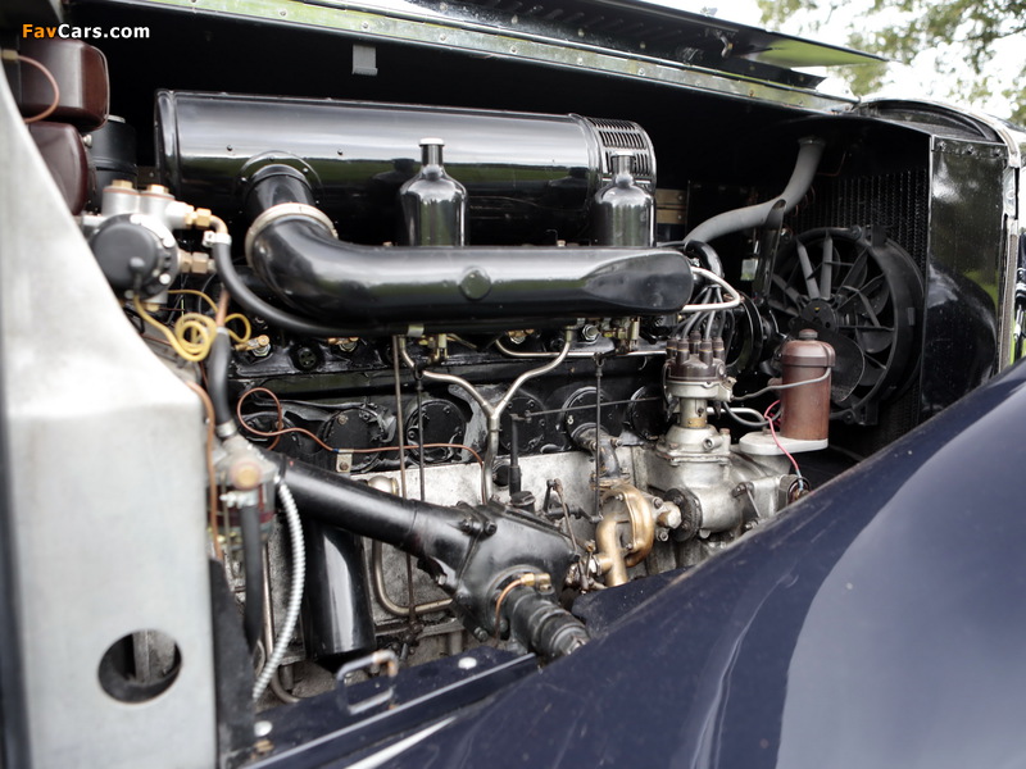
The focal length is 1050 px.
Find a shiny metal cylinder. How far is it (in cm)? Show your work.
Position in the image: (384, 157)
Edge pixels: (157, 141), (653, 180)
Apparent span = √((653 − 157)² + (180 − 141)²) = 498 px
True span ≈ 62.5 cm
Distance = focal length × true span ÷ apparent span = 1050 × 62.5 ÷ 498 = 131.8 cm
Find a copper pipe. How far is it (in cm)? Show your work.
Position in the image: (609, 532)
Edge pixels: (614, 585), (631, 486)
Apparent span = √((631 − 614)² + (585 − 486)²) = 100 px
True span ≈ 14.1 cm
Distance = focal length × true span ÷ apparent span = 1050 × 14.1 ÷ 100 = 148.1 cm
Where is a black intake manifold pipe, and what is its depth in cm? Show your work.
Position in the image: (443, 269)
Edge pixels: (246, 250), (689, 296)
Apparent span = √((689 − 246)² + (296 − 250)²) = 445 px
True span ≈ 48.8 cm
Distance = focal length × true span ÷ apparent span = 1050 × 48.8 ÷ 445 = 115.1 cm
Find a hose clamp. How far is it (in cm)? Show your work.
Position in the image: (285, 214)
Edge pixels: (246, 232), (323, 212)
Apparent span = √((323 − 246)² + (232 − 212)²) = 80 px
True span ≈ 8.6 cm
Distance = focal length × true span ÷ apparent span = 1050 × 8.6 ÷ 80 = 112.9 cm
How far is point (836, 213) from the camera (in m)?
1.838
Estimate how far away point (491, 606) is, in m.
1.223
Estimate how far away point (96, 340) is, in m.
0.848
